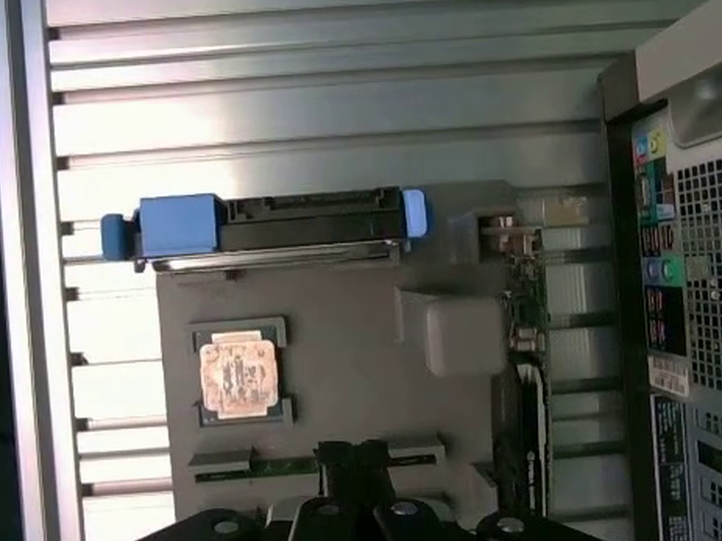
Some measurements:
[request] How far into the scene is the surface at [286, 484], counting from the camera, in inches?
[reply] Approximately 14.3 inches.
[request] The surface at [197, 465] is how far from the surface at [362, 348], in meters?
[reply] Approximately 0.115 meters.
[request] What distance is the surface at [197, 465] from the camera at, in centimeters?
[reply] Approximately 34.0 centimeters.
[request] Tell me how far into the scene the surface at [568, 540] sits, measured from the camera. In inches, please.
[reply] Approximately 3.8 inches.
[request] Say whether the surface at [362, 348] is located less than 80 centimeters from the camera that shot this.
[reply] Yes.
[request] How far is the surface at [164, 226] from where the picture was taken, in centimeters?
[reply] Approximately 20.8 centimeters.
